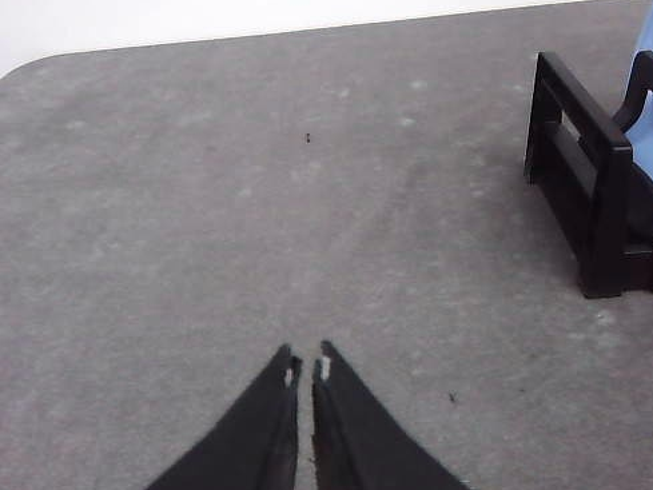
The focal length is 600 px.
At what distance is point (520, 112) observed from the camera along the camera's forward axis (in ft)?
1.511

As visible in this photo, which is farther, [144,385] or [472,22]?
[472,22]

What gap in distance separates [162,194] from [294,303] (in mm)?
154

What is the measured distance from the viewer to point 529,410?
0.247 metres

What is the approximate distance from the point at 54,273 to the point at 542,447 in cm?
27.2

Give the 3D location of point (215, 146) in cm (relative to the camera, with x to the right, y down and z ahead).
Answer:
(-8.6, -7.7, 46.5)

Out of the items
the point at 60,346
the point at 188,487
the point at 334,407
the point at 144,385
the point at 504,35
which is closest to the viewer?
the point at 188,487

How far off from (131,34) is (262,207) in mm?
416

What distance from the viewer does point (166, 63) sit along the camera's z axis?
2.114 ft

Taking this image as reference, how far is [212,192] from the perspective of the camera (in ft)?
1.334

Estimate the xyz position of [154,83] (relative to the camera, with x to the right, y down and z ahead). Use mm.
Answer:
(-172, -162, 595)

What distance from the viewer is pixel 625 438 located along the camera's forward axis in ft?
0.764

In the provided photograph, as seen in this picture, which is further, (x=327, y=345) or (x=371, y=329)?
(x=371, y=329)

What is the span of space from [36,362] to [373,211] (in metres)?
0.201

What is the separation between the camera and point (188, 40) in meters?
0.697

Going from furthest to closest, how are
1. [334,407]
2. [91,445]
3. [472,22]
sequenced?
[472,22] > [91,445] > [334,407]

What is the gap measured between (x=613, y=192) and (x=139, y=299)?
9.32 inches

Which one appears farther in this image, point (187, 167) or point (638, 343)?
point (187, 167)

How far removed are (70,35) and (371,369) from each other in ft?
1.982

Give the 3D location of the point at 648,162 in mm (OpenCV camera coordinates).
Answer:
(178, -46, 342)

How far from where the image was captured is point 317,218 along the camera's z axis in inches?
14.58

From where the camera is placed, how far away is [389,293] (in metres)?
0.310

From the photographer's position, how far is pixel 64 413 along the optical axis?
0.265 meters
